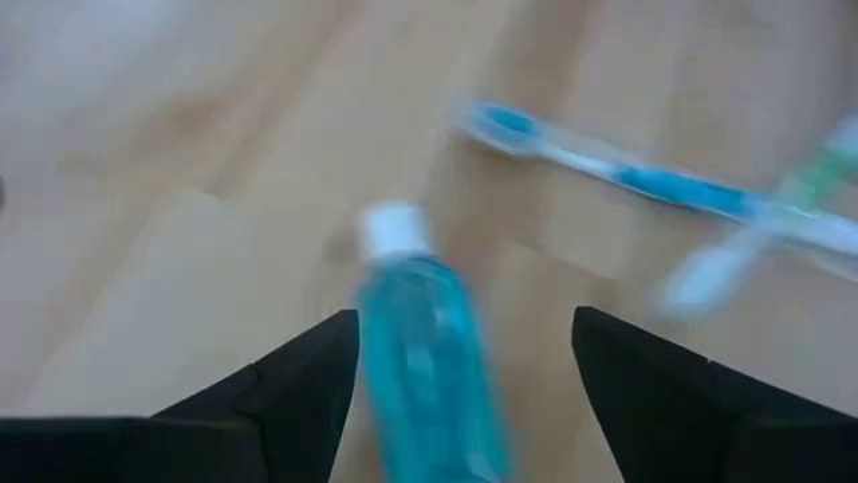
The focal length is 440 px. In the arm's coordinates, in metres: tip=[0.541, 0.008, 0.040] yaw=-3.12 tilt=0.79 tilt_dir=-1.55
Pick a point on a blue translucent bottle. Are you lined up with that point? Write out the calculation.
Blue translucent bottle: at (443, 440)
Spot straight below the gripper: (464, 345)
Offset right in the image: about -0.007 m
Offset up in the image: about -0.027 m
Image right, in the arm's axes = (cos(yaw), sin(yaw)) = (cos(-3.12), sin(-3.12)) = (-1.000, -0.022)
Image up, in the arm's axes = (-sin(yaw), cos(yaw)) = (0.022, -1.000)
Move = offset right * image right + offset up * image up = -0.007 * (-1.000, -0.022) + (-0.027) * (0.022, -1.000) = (0.006, 0.027) m
Goal = tip + move = (0.541, 0.008) + (0.006, 0.027) = (0.547, 0.035) m
Length of the move = sqrt(0.006^2 + 0.027^2) = 0.028 m
Lined up (within 0.02 m)? 0.028 >= 0.02, so no
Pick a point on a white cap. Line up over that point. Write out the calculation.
White cap: at (394, 228)
Spot straight below the gripper: (464, 345)
Offset right in the image: about -0.022 m
Offset up in the image: about 0.039 m
Image right, in the arm's axes = (cos(yaw), sin(yaw)) = (cos(-3.12), sin(-3.12)) = (-1.000, -0.022)
Image up, in the arm's axes = (-sin(yaw), cos(yaw)) = (0.022, -1.000)
Move = offset right * image right + offset up * image up = -0.022 * (-1.000, -0.022) + 0.039 * (0.022, -1.000) = (0.023, -0.039) m
Goal = tip + move = (0.541, 0.008) + (0.023, -0.039) = (0.564, -0.031) m
Length of the move = sqrt(0.023^2 + (-0.039)^2) = 0.045 m
Lined up to begin with (within 0.02 m)? 0.045 >= 0.02, so no
